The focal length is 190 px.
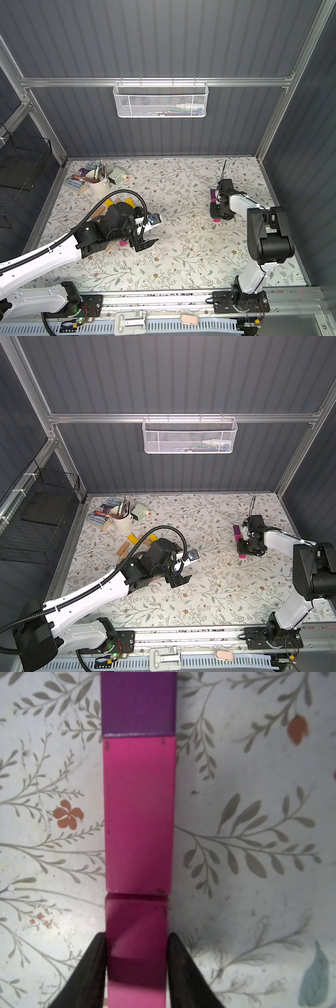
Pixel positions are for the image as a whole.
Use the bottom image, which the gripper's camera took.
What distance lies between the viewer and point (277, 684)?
0.084 m

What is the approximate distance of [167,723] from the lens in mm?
70

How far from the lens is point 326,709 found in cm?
8.7

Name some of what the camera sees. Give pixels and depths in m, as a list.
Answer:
- purple block [138,703]: 0.069 m
- pink block [140,814]: 0.076 m

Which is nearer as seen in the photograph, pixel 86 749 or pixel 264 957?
pixel 86 749

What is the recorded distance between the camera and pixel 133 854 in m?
0.079

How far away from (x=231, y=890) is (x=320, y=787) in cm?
5.6

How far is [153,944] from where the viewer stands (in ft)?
0.281

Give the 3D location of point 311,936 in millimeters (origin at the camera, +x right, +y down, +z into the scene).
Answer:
(68, 44, 105)

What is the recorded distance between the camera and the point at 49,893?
0.312 feet

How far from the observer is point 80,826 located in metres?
0.090

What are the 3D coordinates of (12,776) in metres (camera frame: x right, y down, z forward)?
(-0.079, -0.030, 0.083)

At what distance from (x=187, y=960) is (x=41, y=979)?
0.094m

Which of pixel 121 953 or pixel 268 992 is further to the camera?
pixel 268 992

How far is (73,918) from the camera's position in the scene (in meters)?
0.098

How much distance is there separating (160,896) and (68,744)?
7.9 cm

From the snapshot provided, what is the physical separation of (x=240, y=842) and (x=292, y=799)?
0.027 m
